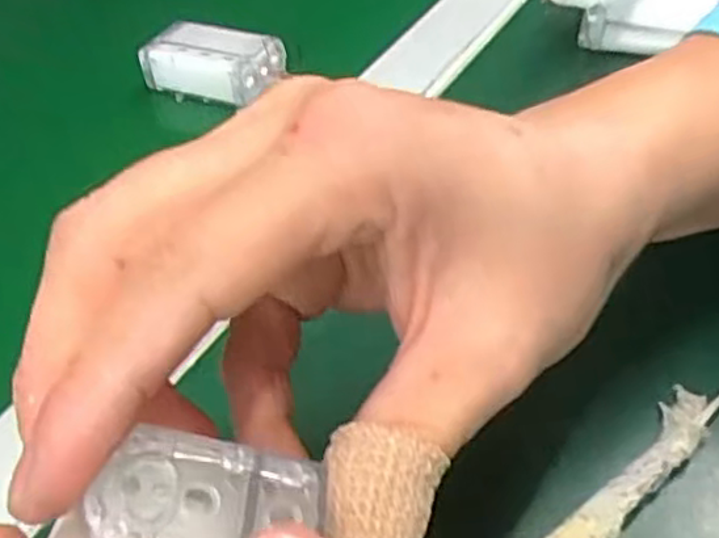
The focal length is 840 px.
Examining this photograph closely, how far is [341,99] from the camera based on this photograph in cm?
14.0

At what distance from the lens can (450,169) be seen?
0.465 feet

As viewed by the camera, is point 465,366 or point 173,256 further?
point 465,366

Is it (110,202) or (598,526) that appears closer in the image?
(110,202)

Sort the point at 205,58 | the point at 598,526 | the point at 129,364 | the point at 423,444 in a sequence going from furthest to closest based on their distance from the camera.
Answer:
the point at 205,58 > the point at 598,526 > the point at 423,444 > the point at 129,364

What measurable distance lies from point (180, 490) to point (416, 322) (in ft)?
0.162

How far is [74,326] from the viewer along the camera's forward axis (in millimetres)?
137

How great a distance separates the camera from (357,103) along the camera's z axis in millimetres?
140

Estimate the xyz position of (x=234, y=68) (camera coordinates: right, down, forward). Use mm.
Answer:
(-56, -89, 378)

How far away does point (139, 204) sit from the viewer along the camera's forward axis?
141mm

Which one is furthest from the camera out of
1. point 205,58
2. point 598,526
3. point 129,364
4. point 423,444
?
point 205,58

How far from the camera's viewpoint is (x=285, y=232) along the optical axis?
13.0cm

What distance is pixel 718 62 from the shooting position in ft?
0.714

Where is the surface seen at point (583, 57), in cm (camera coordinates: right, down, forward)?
(10.2, -9.7, 38.4)

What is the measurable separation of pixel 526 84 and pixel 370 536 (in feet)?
0.973

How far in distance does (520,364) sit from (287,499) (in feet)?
0.154

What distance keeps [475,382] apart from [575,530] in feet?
0.296

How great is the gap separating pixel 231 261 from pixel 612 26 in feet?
0.984

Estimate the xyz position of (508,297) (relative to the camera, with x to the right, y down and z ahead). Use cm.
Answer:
(2.7, 0.5, 15.0)

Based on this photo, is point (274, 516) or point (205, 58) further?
point (205, 58)

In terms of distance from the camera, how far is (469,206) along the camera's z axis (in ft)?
0.473

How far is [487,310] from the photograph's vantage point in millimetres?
150
